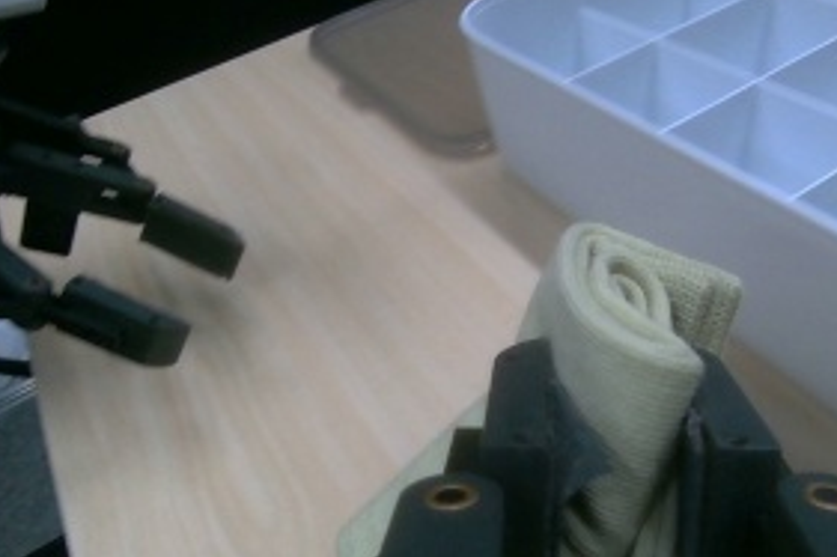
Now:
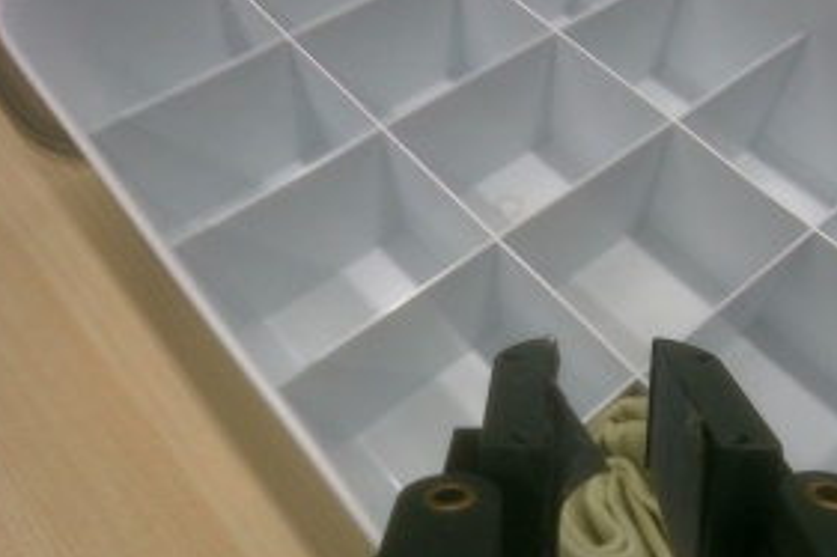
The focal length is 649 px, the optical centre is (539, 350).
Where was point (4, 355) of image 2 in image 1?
[422, 283]
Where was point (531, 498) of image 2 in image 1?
on the gripper
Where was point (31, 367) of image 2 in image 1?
[444, 290]
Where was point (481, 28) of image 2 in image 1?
[794, 34]
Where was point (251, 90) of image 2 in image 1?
[622, 79]
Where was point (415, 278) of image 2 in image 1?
hidden
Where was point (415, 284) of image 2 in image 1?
hidden
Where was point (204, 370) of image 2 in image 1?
hidden
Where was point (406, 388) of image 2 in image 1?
hidden
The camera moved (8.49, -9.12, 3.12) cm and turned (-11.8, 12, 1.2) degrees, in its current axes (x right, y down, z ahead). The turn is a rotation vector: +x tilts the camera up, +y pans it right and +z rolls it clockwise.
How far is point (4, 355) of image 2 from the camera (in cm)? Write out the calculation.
In image 1: (422, 283)
Lens distortion: small
With the camera's turn undone = (422, 283) rotated by (11.8, -12, -1.2) degrees = (261, 138)
Disparity in x = 261 - 4 = 257 px
Pixels from centre = 261 - 539 = -278 px
Depth = (focal length × move right - pixels from centre × move ahead) / disparity = (649 × 8.49 - (-278) × 3.12) / 257 = (5510.01 - (-867.36)) / 257 = 6377.37 / 257 = 24.8 cm
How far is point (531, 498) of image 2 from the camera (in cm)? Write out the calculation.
In image 1: it moves with the camera, so can't triangulate
Depth ≈ 7.7 cm
